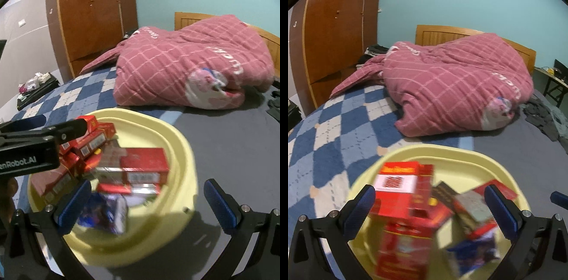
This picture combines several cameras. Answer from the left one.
From the blue wrapper @ (103, 213), how far is the point at (153, 213) (m)? Answer: Approx. 0.060 meters
From the point at (174, 223), how far is the pale yellow basin @ (183, 151) (m)? Answer: Approx. 0.108 meters
From the grey sheet @ (245, 151), how far is the point at (110, 202) (m)? Answer: Approx. 0.273 meters
From the point at (197, 132), how far is the point at (186, 38) (m)? Answer: Approx. 0.370 meters
From the point at (85, 213), how far is the point at (219, 123) (m)? Answer: Approx. 0.329 meters
